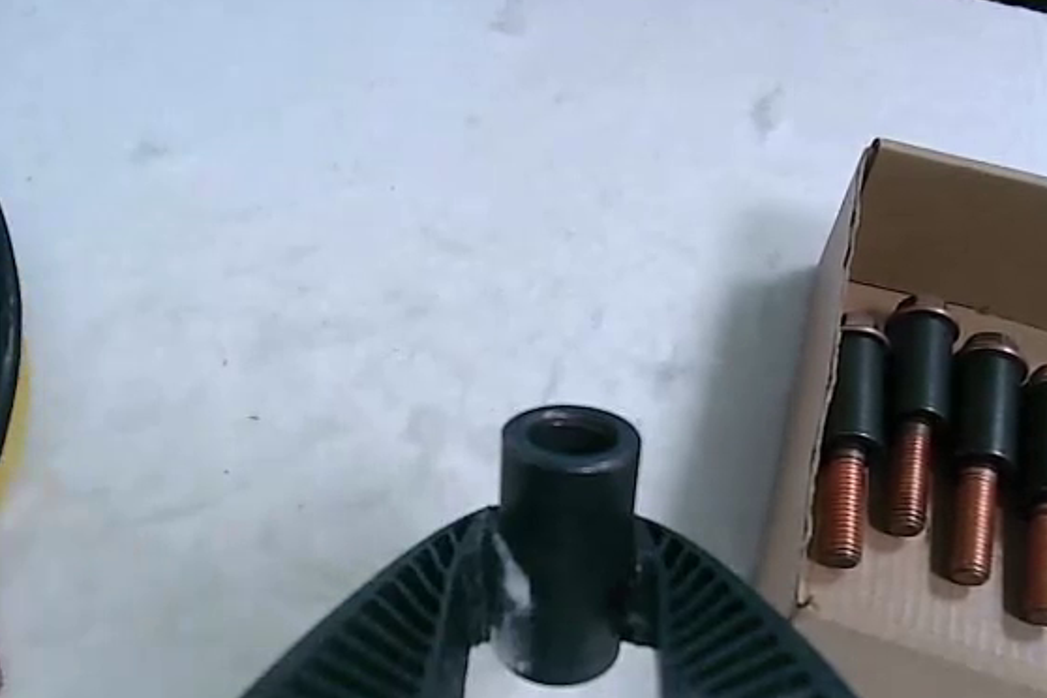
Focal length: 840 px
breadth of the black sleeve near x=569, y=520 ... 2.0 centimetres
